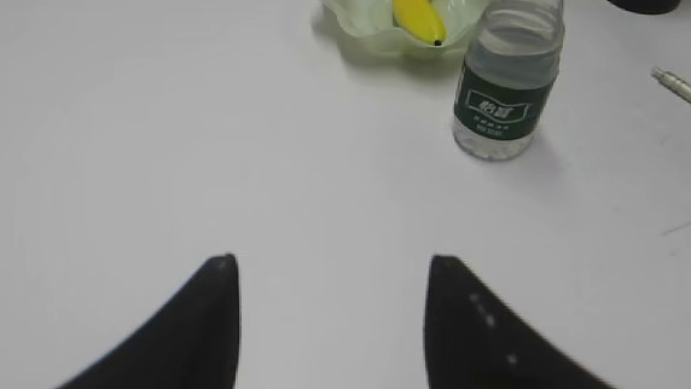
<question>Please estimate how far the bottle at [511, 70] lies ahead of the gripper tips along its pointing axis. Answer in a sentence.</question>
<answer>Moving straight along its axis, the tool tip reaches the level of the bottle at [511, 70] after 11.3 inches.</answer>
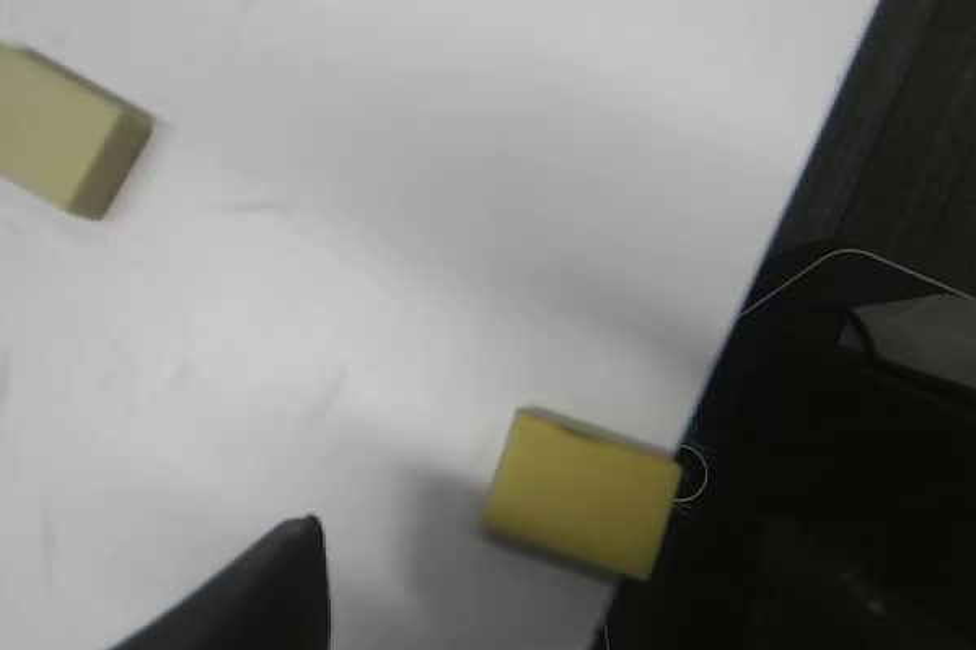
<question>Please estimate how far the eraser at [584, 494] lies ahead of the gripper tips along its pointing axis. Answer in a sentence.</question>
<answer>Moving straight along its axis, the tool tip reaches the level of the eraser at [584, 494] after 0.9 inches.</answer>
